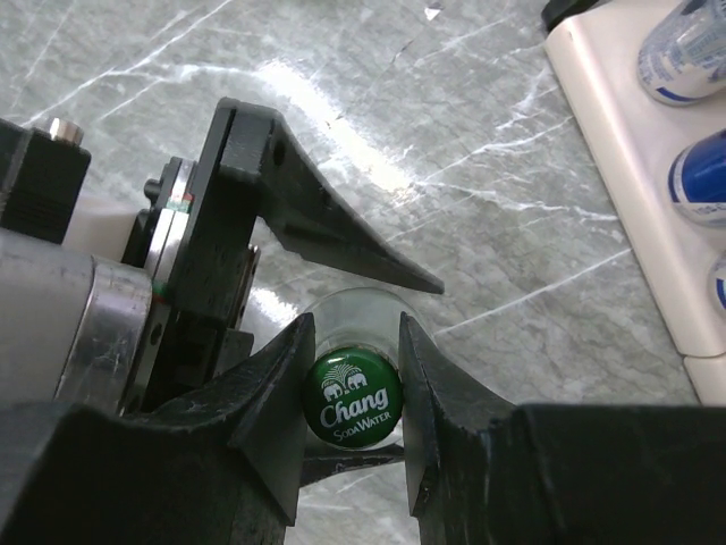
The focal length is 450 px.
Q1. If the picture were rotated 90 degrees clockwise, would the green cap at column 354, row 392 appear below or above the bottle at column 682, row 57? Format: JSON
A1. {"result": "above"}

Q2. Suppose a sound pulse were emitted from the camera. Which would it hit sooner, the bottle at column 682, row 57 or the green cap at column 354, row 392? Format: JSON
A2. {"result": "the green cap"}

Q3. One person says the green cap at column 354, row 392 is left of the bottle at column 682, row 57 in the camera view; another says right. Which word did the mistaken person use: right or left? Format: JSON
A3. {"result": "right"}

